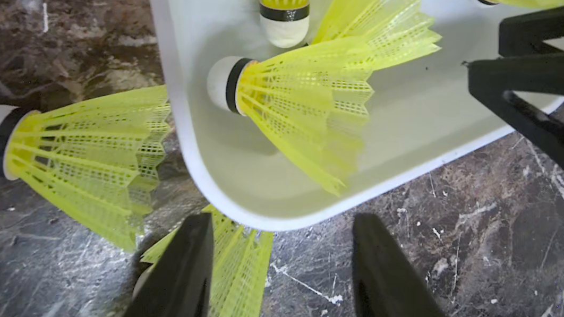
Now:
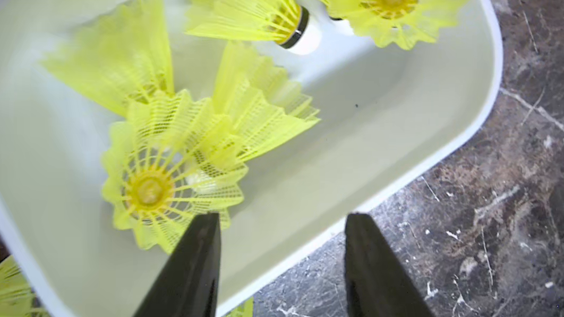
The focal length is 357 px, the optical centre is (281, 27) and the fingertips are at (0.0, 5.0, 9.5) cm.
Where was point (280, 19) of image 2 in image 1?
out of view
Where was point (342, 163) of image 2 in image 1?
[388, 127]
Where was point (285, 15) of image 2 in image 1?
out of view
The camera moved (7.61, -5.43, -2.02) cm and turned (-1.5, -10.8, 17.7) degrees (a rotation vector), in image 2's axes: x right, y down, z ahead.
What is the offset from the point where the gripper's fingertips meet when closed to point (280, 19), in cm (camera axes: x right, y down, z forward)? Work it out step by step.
Match in image 1: out of view, so can't triangulate
Estimated depth ≈ 19.4 cm
Right of the camera = (x - centre x) * depth / focal length = (280 - 281) * 19.4 / 357 = -0.1 cm
Down from the camera = (y - centre y) * depth / focal length = (19 - 27) * 19.4 / 357 = -0.4 cm
Offset = (right, down, depth) - fingertips = (-0.1, -0.4, 19.4) - (0.0, 5.0, 9.5) = (-0.1, -5.4, 9.9) cm
Between the fingers? no
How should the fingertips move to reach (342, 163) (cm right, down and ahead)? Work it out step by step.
Match in image 1: (388, 127)
Lens distortion: small
With the camera's turn undone = (388, 127) rotated by (1.5, 10.8, -17.7) degrees = (492, 74)
Disparity in x = 492 - 342 = 150 px
Pixels from centre = 492 - 281 = 211 px
Depth = (focal length * move right - pixels from centre * move ahead) / disparity = (357 * 7.61 - 211 * (-2.02)) / 150 = (2716.77 - (-426.22)) / 150 = 3142.99 / 150 = 21.0 cm
Right of the camera ≈ 3.6 cm
Down from the camera ≈ 7.5 cm
Offset = (right, down, depth) - fingertips = (3.6, 7.5, 21.0) - (0.0, 5.0, 9.5) = (3.6, 2.5, 11.5) cm
Between the fingers? no
